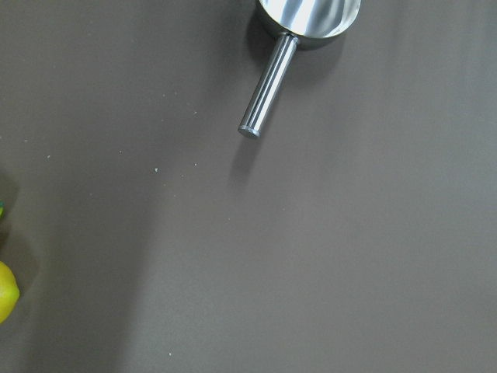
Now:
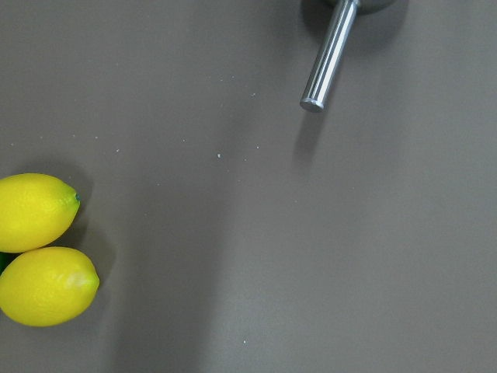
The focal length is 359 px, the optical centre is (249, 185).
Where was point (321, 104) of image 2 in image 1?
[257, 132]
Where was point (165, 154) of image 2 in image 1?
[100, 164]
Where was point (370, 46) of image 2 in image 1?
[307, 79]
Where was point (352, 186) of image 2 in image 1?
[282, 208]
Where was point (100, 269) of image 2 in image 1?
[21, 279]
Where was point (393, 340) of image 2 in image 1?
[309, 352]
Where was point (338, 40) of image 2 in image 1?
[276, 76]
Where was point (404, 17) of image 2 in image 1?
[339, 56]
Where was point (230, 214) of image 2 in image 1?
[163, 228]
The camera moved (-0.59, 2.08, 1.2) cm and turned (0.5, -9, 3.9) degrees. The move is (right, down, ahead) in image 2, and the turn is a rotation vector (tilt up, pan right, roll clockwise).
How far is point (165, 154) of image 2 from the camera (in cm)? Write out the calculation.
Same point in image 1: (100, 164)
Lens distortion: small
Without the rotation = (100, 164) rotated by (-0.5, 9, -3.9) degrees = (162, 176)
Disparity in y = 176 − 154 = 22 px
Pixels from centre = 176 − 185 = -9 px
Depth = (focal length × move down − pixels from centre × move ahead) ÷ disparity = (359 × 2.08 − (-9) × 1.2) ÷ 22 = (746.72 − (-10.8)) ÷ 22 = 757.52 ÷ 22 = 34.4 cm
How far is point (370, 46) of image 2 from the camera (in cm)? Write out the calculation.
Same point in image 1: (307, 79)
Lens distortion: small
Without the rotation = (307, 79) rotated by (-0.5, 9, -3.9) degrees = (359, 73)
Disparity in y = 73 − 46 = 27 px
Pixels from centre = 73 − 185 = -112 px
Depth = (focal length × move down − pixels from centre × move ahead) ÷ disparity = (359 × 2.08 − (-112) × 1.2) ÷ 27 = (746.72 − (-134.4)) ÷ 27 = 881.12 ÷ 27 = 32.6 cm
